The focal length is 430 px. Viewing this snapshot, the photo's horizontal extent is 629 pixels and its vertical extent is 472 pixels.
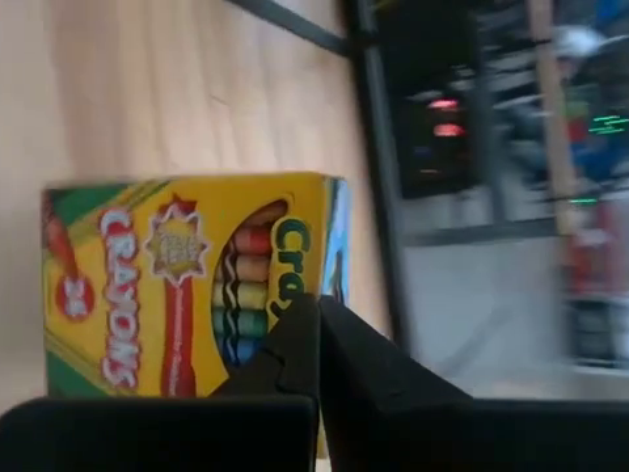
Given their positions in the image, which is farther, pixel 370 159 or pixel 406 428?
pixel 370 159

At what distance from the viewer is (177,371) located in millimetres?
123

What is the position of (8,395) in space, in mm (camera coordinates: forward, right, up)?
(144, -111, -58)

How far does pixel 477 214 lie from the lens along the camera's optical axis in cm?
238.0

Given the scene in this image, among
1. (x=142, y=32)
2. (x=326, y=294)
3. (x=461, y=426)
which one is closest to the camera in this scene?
(x=461, y=426)

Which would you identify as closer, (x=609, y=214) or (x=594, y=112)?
(x=594, y=112)

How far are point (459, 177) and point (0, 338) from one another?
7.788ft

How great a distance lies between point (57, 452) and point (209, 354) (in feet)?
0.29

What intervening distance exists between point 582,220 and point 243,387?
3.09 m

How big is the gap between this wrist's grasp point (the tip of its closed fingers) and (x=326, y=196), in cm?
3.0

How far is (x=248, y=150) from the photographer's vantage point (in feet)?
0.88

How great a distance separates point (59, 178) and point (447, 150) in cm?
231.3

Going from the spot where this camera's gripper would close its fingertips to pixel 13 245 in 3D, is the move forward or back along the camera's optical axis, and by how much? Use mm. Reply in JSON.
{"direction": "forward", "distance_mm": 41}

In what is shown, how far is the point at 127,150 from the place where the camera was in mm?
195

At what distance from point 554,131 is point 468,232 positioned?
656mm

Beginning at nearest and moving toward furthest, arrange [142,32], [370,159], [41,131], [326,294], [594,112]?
[326,294] < [41,131] < [142,32] < [370,159] < [594,112]

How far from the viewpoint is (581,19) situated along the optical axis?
2.17m

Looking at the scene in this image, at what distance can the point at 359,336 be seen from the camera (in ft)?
0.26

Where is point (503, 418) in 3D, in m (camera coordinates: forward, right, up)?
(0.036, 0.015, -0.015)

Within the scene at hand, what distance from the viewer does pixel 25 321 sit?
151 mm

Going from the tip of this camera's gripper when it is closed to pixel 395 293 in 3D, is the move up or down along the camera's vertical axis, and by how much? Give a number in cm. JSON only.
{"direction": "down", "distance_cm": 3.4}

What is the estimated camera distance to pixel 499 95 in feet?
7.46

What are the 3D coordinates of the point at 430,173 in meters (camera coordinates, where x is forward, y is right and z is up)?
(2.350, 0.620, 0.335)

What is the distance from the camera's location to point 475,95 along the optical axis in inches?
87.92

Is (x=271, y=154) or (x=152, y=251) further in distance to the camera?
(x=271, y=154)

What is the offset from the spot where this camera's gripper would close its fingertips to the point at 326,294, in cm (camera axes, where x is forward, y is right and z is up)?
(0.5, 0.1, 0.4)

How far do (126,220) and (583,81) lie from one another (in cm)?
278.9
